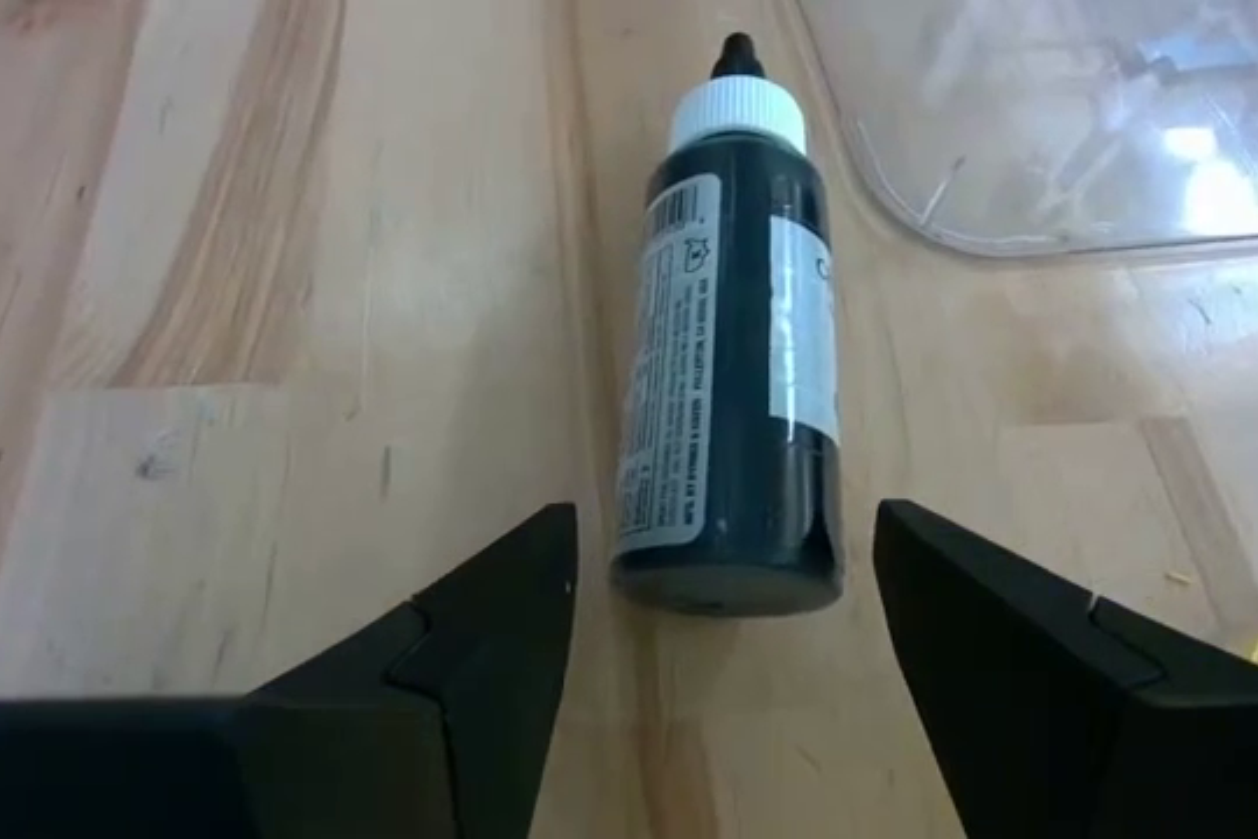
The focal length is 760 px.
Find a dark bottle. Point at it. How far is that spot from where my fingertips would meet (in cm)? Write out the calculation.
Where the fingertips would meet: pixel (747, 543), depth ≈ 10.9 cm
Dark bottle: pixel (725, 369), depth ≈ 10.7 cm
Ahead = object depth − fingertip depth = 10.7 − 10.9 = -0.2 cm
Right of the fingertips ≈ -0.3 cm
Down from the fingertips ≈ -2.5 cm
Straight-line distance = √(ahead² + right² + down²) = √((-0.2)² + (-0.3)² + (-2.5)²) = 2.5 cm
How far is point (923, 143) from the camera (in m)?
0.177
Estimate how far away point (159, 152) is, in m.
0.155
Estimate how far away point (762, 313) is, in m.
0.110
